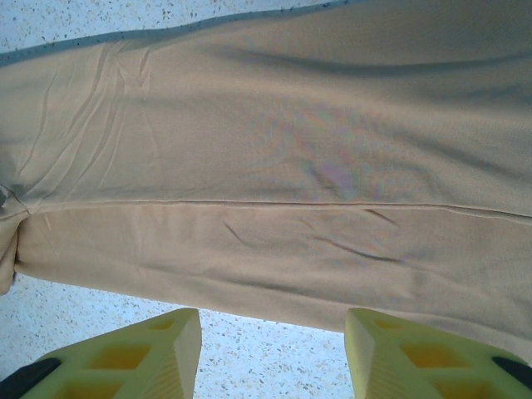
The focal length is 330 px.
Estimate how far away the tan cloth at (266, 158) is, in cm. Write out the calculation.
Actual size ≈ 20.0 cm
Endpoints: (266, 20), (266, 317)
Size in the image = 317 − 20 = 297 px
Distance = focal length × actual size ÷ size in the image = 330 × 20.0 ÷ 297 = 22.2 cm
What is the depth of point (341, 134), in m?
0.194
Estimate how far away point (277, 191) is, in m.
0.217
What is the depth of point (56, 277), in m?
0.323
